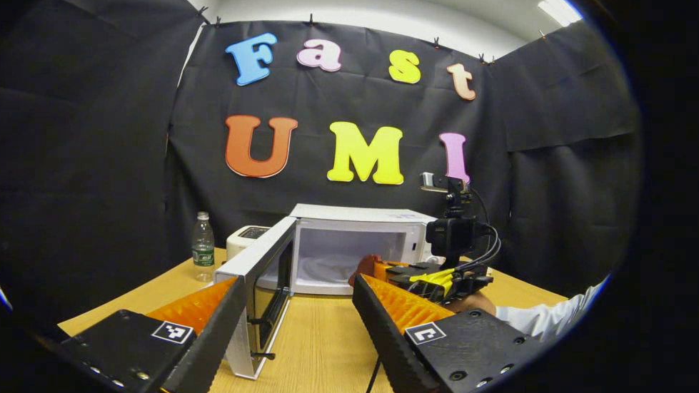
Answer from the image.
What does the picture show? A gripper faces an open white microwave on a wooden table, with a second hand-held device near the microwave's opening.
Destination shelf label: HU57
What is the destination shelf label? HU57
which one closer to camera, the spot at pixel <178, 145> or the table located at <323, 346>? The table located at <323, 346>
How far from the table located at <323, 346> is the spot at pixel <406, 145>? 952 mm
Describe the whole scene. A white microwave with its door open stands on a light wooden table, with a clear bottle to its left. Colourful letters spelling "Fast UMI" hang on a black cloth backdrop. Two gripper jaws with orange pads are in the foreground, and an arm with a black device reaches in from the right.
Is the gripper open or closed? The gripper is open, with a wide gap between its two jaws.
